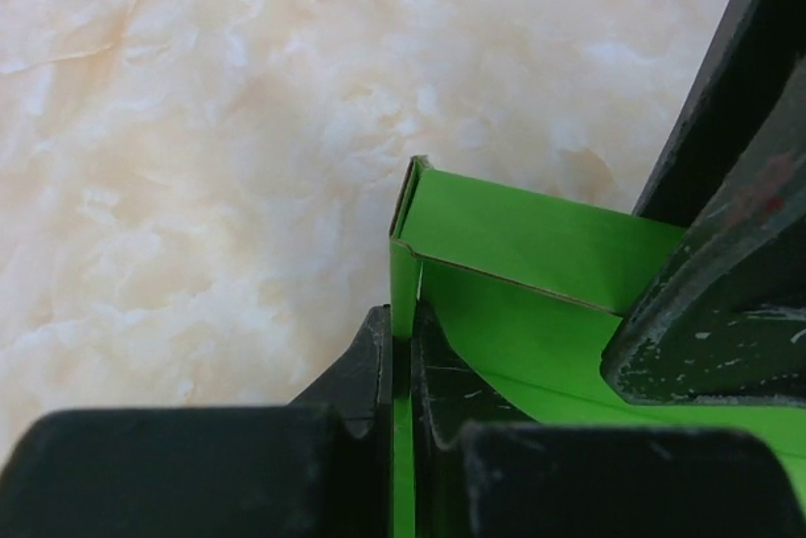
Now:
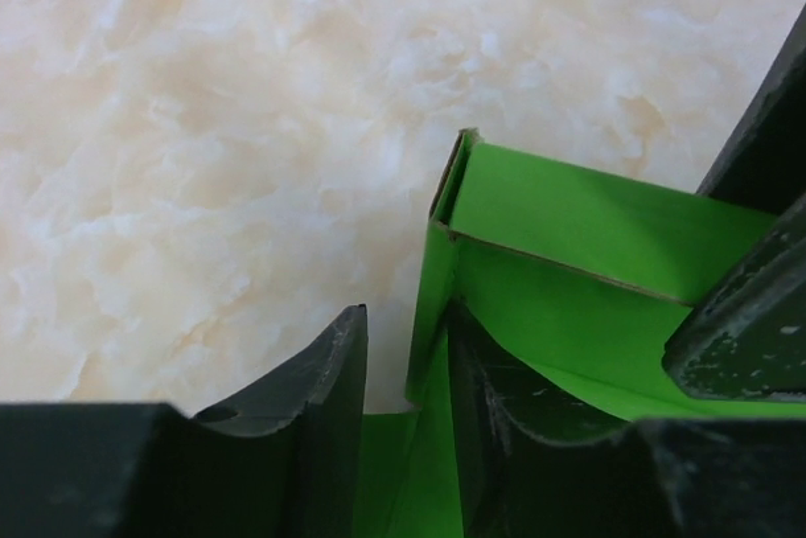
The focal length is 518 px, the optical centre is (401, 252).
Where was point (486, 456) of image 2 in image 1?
on the gripper
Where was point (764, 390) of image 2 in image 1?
on the gripper
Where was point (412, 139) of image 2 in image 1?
[350, 216]
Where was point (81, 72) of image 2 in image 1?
[13, 165]
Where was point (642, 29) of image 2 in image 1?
[589, 68]
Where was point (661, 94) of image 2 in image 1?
[608, 143]
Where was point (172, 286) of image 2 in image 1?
[118, 395]
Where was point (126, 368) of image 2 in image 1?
hidden
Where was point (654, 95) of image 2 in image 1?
[601, 146]
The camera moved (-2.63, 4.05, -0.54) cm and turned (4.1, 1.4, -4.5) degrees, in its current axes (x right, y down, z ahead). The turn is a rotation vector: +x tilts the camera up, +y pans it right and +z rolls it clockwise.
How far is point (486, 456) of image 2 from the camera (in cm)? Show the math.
Same point in image 1: it moves with the camera, so can't triangulate
Depth by eye ~ 7.3 cm
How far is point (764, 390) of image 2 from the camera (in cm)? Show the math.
Same point in image 1: it moves with the camera, so can't triangulate
Depth by eye ~ 8.7 cm
